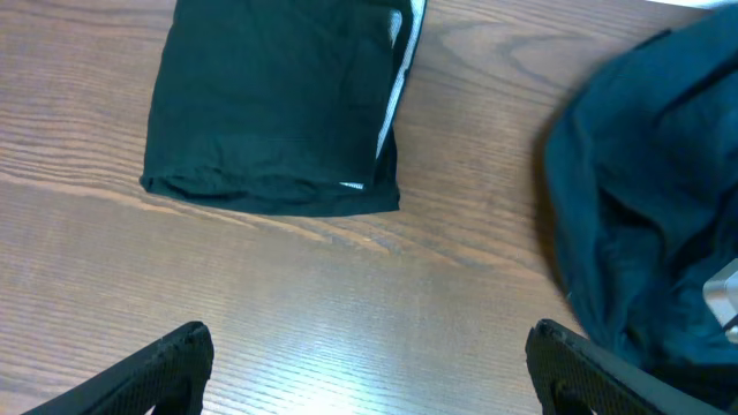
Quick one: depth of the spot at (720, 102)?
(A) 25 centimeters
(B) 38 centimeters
(B) 38 centimeters
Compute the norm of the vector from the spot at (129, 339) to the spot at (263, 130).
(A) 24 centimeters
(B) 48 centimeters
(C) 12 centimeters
(A) 24 centimeters
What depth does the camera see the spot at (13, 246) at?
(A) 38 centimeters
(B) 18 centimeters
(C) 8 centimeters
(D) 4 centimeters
(A) 38 centimeters
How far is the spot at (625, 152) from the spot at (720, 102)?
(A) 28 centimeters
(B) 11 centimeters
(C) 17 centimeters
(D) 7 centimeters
(B) 11 centimeters
